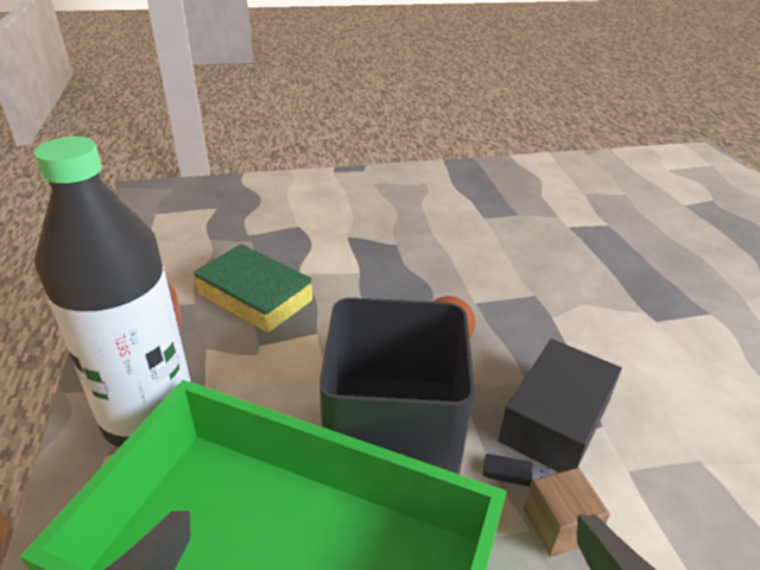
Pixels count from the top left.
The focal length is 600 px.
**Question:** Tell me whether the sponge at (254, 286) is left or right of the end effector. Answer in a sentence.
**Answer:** Compared with the jaws, the sponge at (254, 286) is off to the left.

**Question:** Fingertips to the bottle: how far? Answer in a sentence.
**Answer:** The bottle sits 25.6 centimetres from the gripper's fingertips.

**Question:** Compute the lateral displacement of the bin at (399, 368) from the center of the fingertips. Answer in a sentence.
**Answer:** With respect to the gripper tips, the lateral displacement of the bin at (399, 368) is 1.2 centimetres to the right.

